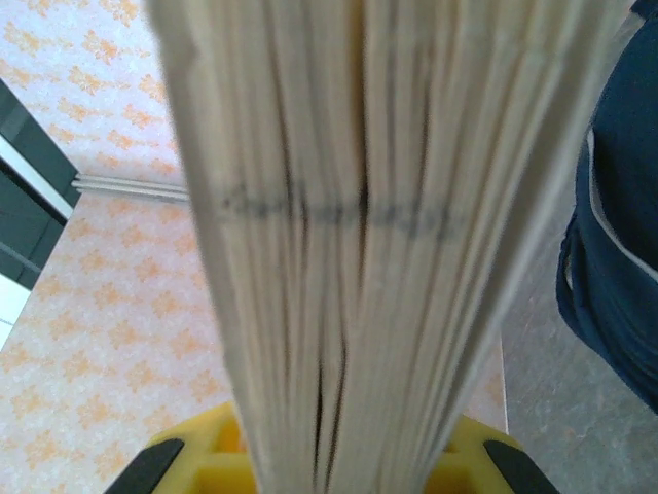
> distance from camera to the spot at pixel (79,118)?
Around 30.2 in
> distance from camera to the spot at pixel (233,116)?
Around 1.9 in
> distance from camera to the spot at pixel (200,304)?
Around 32.3 in
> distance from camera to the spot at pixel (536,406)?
Around 22.1 in
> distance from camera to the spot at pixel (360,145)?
Around 1.9 in
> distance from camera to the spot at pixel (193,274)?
Around 33.5 in
